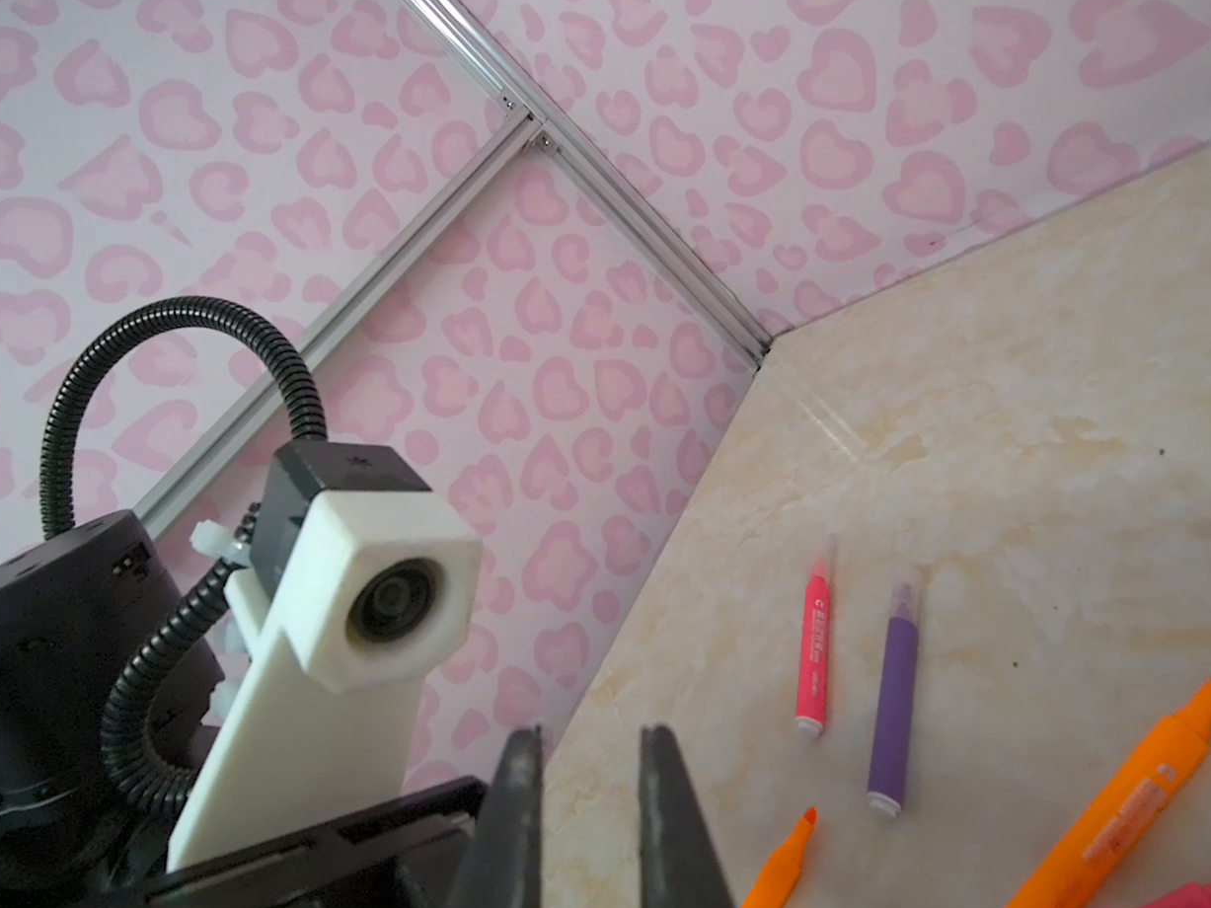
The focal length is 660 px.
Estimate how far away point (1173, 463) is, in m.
0.323
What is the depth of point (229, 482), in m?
0.608
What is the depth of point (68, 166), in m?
0.607
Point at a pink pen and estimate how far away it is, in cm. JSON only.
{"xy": [818, 599], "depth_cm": 44.0}
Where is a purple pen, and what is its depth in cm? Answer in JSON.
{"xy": [904, 624], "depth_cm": 37.1}
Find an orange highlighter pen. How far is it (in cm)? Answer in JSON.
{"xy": [1168, 755], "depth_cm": 24.1}
